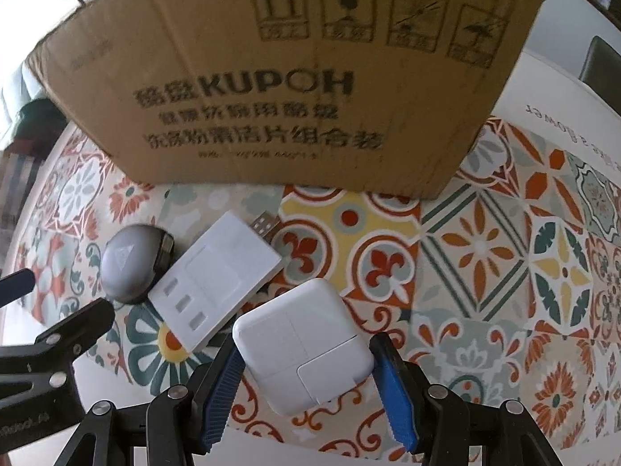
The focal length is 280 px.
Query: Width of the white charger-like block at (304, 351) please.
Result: 1.6 inches
